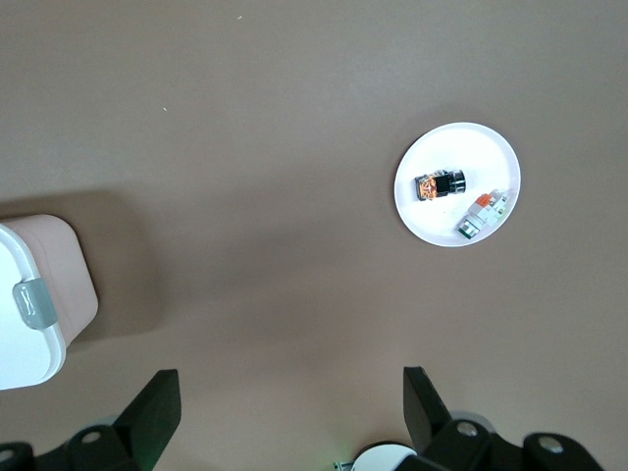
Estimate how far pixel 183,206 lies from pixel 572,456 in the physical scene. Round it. Approximately 58 cm.
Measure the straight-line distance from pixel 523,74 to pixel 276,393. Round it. Approximately 65 cm.
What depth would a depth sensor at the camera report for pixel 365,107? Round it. Approximately 55 cm.
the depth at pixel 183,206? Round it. Approximately 60 cm.
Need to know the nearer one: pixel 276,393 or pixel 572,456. Pixel 572,456.
